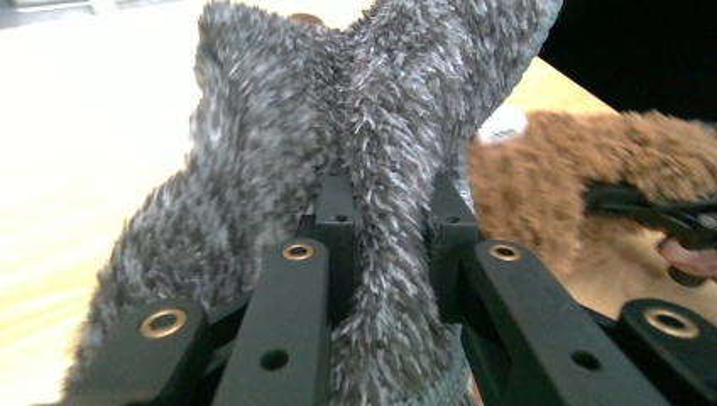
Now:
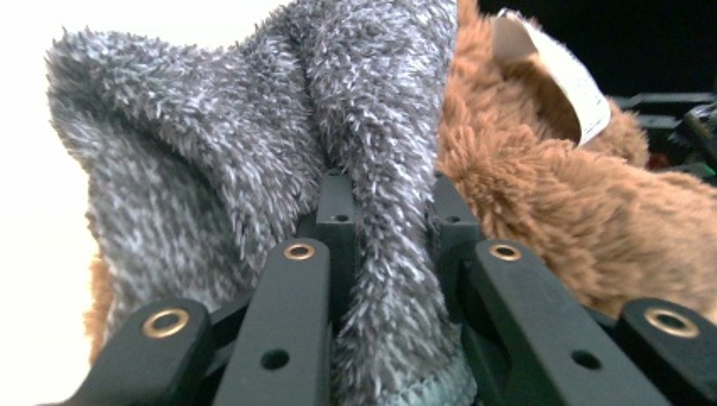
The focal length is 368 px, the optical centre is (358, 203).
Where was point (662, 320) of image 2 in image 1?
on the gripper
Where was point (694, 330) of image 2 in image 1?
on the gripper
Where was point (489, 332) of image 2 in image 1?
on the gripper
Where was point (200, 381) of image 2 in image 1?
on the gripper
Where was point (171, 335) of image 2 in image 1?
on the gripper
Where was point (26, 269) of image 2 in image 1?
[66, 341]
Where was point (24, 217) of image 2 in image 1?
[60, 287]
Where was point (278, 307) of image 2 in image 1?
on the gripper
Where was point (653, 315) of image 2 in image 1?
on the gripper
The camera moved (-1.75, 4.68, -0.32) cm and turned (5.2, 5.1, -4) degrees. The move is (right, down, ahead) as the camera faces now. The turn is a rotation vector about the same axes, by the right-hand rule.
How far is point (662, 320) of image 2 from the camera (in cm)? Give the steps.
Match in image 1: it moves with the camera, so can't triangulate
Estimated depth ~ 5.8 cm
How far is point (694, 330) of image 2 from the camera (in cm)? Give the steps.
Match in image 1: it moves with the camera, so can't triangulate
Estimated depth ~ 5.5 cm
